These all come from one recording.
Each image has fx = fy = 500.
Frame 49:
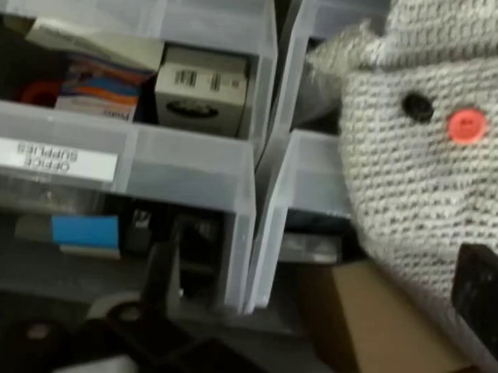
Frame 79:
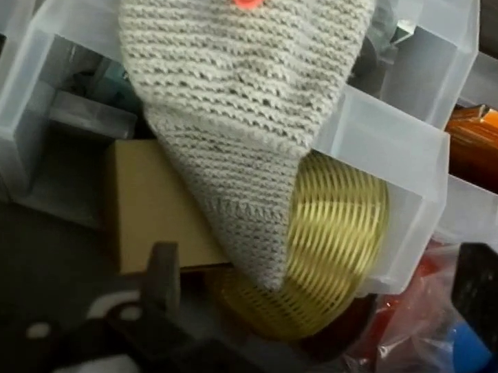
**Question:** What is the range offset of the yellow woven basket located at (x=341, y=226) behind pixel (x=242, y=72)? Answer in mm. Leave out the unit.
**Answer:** 80

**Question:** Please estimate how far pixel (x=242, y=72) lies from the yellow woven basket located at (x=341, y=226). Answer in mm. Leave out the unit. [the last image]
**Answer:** 140

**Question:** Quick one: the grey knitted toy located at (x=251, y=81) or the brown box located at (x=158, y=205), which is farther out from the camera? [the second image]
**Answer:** brown box

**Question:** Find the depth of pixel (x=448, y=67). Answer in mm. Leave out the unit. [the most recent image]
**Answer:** 374

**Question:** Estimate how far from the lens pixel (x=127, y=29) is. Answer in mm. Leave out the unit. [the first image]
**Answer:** 368

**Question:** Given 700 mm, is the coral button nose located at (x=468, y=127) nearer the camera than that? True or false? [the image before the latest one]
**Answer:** True.

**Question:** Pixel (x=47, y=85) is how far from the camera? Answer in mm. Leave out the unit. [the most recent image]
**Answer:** 313

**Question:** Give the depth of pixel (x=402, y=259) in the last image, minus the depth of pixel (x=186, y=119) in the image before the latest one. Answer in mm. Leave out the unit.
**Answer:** -150

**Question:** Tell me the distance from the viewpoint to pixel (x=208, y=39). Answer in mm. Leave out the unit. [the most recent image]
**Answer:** 273

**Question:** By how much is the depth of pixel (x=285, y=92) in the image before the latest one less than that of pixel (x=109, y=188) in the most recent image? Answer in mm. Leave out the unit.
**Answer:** 85

